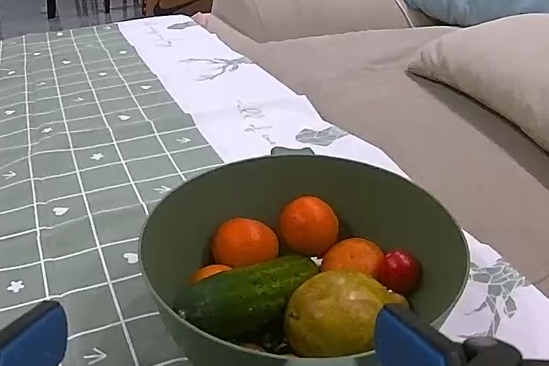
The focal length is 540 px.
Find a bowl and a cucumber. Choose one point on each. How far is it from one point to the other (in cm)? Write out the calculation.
Bowl: pixel (441, 228), depth ≈ 32.2 cm
Cucumber: pixel (245, 297), depth ≈ 29.0 cm
Offset across the image ≈ 12.9 cm
Depth offset = 32.2 − 29.0 = 3.2 cm
Total distance = √(offset across the image² + depth offset²) = √(12.9² + 3.2²) = 13.3 cm
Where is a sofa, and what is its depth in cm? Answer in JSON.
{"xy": [375, 55], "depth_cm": 80.6}
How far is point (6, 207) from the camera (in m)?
0.491
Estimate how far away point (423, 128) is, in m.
0.598
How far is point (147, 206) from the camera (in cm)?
48.1
